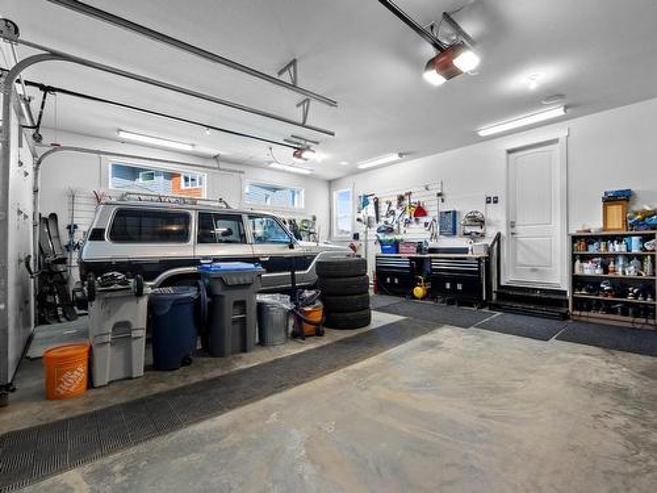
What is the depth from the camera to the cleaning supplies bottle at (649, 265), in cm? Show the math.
Edge pixels: (649, 255), (649, 276)
True span across the line of sight ≈ 29.9 cm
Apparent span = 276 − 255 = 21 px
Focal length ≈ 300 px
Depth = focal length × true span / apparent span = 300 × 29.9 / 21 = 427.1 cm
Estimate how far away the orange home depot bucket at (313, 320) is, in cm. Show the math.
Edge pixels: (311, 306), (311, 336)
True span across the line of sight ≈ 39.4 cm
Apparent span = 336 − 306 = 30 px
Depth = focal length × true span / apparent span = 300 × 39.4 / 30 = 394.0 cm
